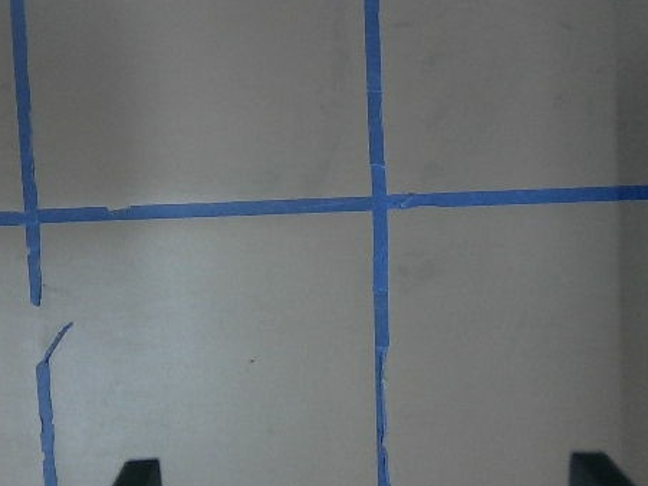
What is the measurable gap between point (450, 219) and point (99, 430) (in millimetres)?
298

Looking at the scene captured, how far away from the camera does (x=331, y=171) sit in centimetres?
46.3

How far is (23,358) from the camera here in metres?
0.484

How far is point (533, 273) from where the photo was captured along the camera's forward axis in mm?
470

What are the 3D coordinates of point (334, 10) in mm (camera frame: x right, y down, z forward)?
(7, -158, 449)

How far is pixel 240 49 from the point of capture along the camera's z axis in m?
0.453

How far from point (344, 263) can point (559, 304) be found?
0.508ft

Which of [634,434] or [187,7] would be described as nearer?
[187,7]

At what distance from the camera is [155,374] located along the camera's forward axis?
1.588 feet

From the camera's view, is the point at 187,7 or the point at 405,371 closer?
the point at 187,7

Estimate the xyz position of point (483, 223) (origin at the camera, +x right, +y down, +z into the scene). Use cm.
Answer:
(11.2, -1.4, 46.6)

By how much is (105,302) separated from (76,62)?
170 mm

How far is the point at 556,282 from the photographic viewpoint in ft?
1.543

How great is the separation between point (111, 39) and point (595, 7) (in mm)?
331

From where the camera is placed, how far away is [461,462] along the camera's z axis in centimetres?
48.8

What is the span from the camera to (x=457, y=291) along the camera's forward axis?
18.59 inches

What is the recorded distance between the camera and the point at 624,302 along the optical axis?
47.1 cm

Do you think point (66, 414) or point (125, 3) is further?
point (66, 414)

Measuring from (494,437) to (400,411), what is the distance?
0.233ft

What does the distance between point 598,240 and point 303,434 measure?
0.251 meters

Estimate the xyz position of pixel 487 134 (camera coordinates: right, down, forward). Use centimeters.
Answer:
(11.3, -7.5, 45.8)
